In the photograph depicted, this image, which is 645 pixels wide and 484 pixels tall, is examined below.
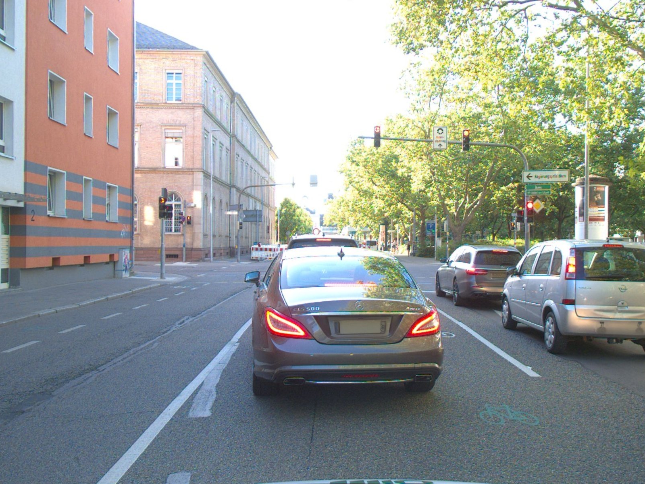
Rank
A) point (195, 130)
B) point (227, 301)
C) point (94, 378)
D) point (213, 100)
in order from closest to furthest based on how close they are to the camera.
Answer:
point (94, 378)
point (227, 301)
point (195, 130)
point (213, 100)

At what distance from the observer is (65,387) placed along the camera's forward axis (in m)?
7.21

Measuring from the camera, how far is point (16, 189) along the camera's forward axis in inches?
695

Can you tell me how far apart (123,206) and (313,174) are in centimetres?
2322

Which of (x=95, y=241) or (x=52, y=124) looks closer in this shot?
(x=52, y=124)

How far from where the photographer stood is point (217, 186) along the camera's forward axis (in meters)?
50.2

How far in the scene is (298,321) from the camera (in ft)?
18.6

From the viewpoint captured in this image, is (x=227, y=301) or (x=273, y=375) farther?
(x=227, y=301)

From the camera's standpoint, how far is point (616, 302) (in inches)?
345

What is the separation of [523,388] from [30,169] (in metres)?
15.7

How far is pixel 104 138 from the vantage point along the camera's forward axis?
24122 millimetres

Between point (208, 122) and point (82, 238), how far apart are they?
26.1 m

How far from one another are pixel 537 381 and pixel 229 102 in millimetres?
51417

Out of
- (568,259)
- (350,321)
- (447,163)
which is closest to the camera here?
(350,321)

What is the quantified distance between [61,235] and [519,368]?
16.3 metres

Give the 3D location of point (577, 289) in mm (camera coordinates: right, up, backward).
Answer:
(3532, -627, -8875)

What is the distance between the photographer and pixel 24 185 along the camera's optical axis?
1813cm

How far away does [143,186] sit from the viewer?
146 ft

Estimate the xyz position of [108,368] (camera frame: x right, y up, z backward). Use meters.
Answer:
(-2.68, -1.51, -8.27)

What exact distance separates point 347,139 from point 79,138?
170 feet

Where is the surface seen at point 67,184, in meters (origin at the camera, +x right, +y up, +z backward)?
(-8.03, 1.74, -20.88)

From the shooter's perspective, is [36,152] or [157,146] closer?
[36,152]

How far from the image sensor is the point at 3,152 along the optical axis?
17.6 meters
